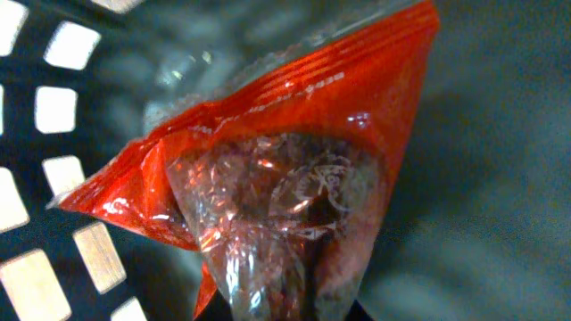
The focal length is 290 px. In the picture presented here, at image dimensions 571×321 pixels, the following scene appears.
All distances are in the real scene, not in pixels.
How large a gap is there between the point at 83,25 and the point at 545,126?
0.512 ft

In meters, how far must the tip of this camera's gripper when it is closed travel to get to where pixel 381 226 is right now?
0.041

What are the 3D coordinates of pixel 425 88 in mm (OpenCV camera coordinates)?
(48, -25, 99)

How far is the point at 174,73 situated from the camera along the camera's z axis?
0.119 meters

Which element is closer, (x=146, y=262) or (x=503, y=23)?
(x=503, y=23)

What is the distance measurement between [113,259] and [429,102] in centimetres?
13.5

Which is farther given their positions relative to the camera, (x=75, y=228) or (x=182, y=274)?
(x=182, y=274)

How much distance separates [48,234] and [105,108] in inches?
2.06

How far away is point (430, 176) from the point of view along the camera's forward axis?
0.104m

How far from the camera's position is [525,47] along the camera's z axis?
0.090 meters

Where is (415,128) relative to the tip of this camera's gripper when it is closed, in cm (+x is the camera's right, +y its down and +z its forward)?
(4.6, -4.5, 0.7)

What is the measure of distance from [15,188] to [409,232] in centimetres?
13.8

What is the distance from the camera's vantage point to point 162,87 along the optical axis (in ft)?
0.397

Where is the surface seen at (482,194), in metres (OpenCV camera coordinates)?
(0.069, 0.012, 0.101)

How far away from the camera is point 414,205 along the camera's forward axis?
0.107 m

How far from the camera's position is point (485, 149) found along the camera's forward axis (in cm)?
9.8

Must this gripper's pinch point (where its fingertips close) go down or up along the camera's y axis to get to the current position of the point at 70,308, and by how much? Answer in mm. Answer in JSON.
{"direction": "down", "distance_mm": 18}

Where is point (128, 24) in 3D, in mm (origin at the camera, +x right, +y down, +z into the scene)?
(-58, -50, 105)

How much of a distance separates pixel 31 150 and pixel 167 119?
47 millimetres

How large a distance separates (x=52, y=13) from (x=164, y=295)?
114mm

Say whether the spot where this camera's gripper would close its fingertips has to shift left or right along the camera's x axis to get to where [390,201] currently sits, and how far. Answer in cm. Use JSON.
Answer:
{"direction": "right", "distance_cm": 4.0}

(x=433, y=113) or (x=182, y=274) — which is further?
(x=182, y=274)

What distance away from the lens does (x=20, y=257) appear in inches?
3.63

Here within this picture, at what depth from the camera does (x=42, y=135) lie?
10.3 cm

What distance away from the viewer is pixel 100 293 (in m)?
0.109
